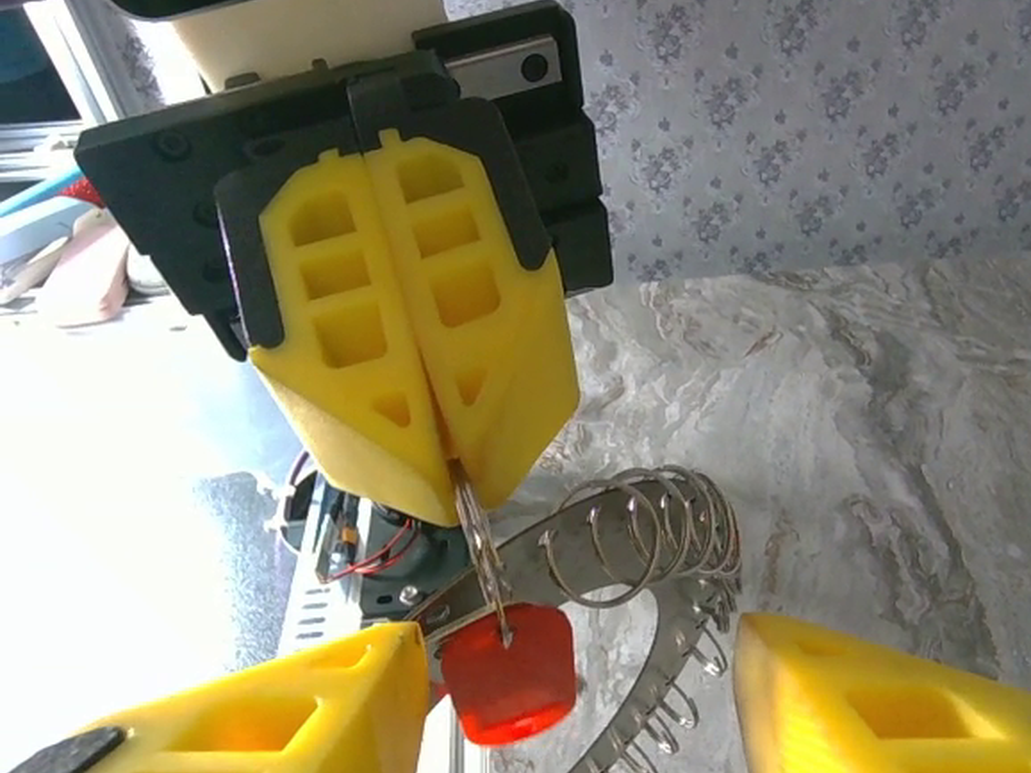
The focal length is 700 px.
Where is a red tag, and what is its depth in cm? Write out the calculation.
Pixel: (512, 691)
Endpoints: (452, 697), (574, 651)
Apparent size = √((574 - 452)² + (697 - 651)²) = 130 px
True size ≈ 2.2 cm
Distance = focal length · true size / apparent size = 700 · 2.2 / 130 = 11.8 cm
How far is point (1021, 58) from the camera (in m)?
0.67
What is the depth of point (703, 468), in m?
0.54
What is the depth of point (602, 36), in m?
0.62
